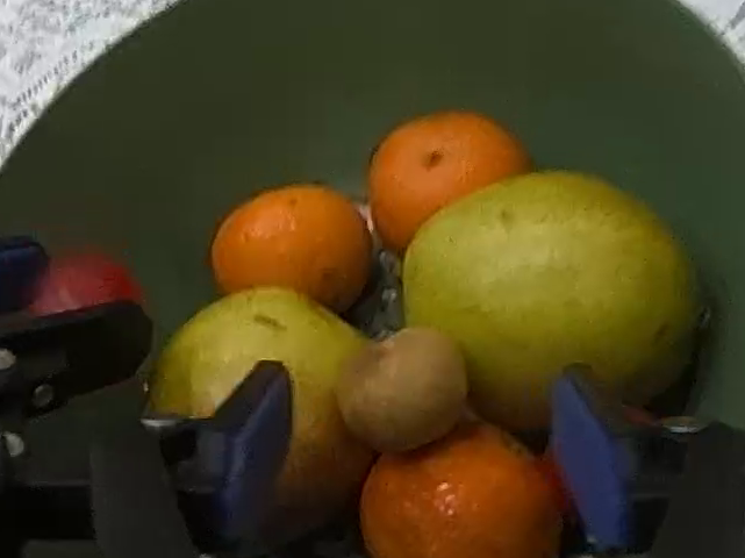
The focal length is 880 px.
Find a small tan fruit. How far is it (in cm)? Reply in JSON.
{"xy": [402, 392], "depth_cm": 17.4}
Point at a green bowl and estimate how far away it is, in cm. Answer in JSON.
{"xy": [279, 72], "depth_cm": 26.2}
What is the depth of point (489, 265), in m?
0.189
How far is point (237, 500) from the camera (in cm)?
9.2
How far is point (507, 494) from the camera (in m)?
0.175
